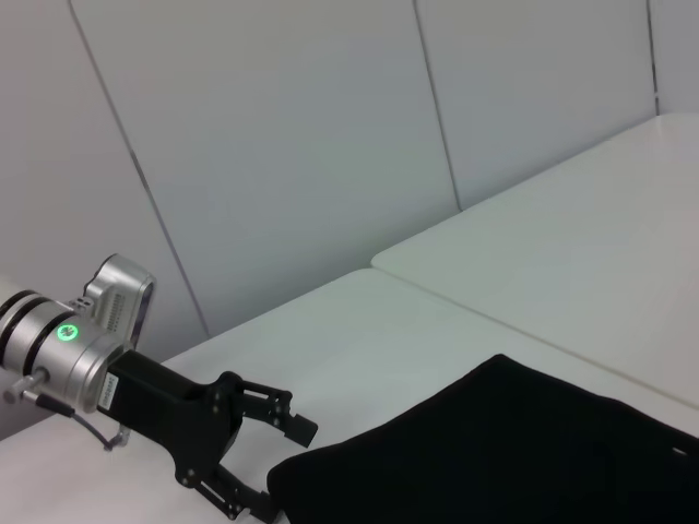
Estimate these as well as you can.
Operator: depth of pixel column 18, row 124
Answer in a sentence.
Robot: Its depth is about 721 mm.
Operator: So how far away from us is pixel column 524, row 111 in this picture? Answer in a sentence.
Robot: It's roughly 974 mm from the lens.
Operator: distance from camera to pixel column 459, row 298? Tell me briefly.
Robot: 713 mm, roughly.
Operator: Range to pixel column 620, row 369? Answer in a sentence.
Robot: I'd say 527 mm.
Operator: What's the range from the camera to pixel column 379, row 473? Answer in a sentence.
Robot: That's 492 mm.
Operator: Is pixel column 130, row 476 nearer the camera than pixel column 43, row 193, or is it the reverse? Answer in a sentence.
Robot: That's pixel column 130, row 476.
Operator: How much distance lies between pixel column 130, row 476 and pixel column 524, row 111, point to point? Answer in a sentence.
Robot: It comes to 718 mm.
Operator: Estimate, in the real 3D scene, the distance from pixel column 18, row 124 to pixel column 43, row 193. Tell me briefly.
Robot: Looks like 78 mm.
